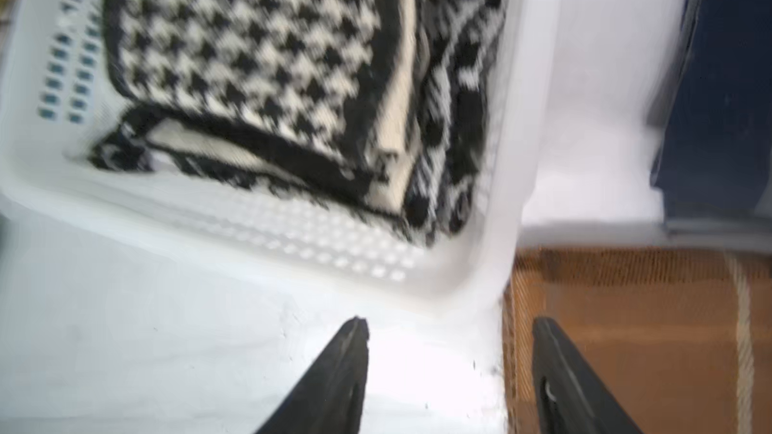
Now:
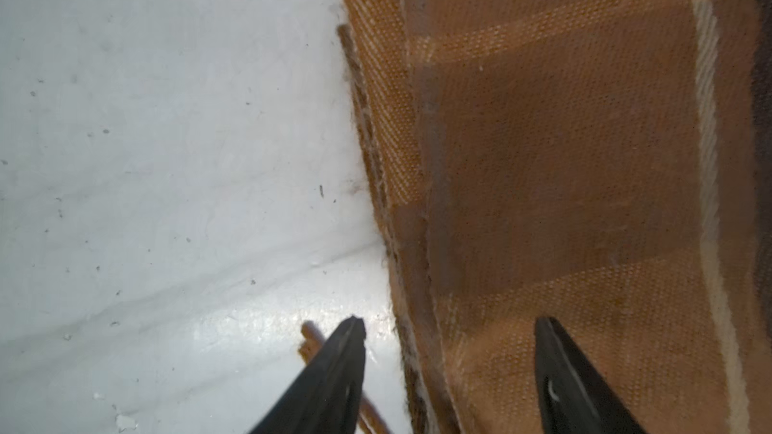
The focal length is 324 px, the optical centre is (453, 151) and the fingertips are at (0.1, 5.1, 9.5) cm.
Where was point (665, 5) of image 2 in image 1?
[714, 341]
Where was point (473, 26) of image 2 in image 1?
[582, 325]
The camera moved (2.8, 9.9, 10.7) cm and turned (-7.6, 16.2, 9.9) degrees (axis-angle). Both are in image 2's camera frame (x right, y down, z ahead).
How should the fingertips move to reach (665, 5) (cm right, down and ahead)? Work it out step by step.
Match in image 1: (714, 341)
Lens distortion: small, but non-square pixels can throw off triangulation
Estimated depth ≈ 12.2 cm
Right of the camera ≈ 8.0 cm
Down from the camera ≈ -5.1 cm
From the fingertips = (right, down, depth) − fingertips = (8.0, -5.1, 12.2) − (0.1, 5.1, 9.5) = (7.9, -10.2, 2.7) cm
Between the fingers? no
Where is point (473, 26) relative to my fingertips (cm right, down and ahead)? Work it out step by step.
Match in image 1: (582, 325)
Lens distortion: small, but non-square pixels can throw off triangulation
Estimated depth ≈ 12.8 cm
Right of the camera ≈ 0.8 cm
Down from the camera ≈ -4.6 cm
From the fingertips = (right, down, depth) − fingertips = (0.8, -4.6, 12.8) − (0.1, 5.1, 9.5) = (0.7, -9.7, 3.3) cm
Between the fingers? no
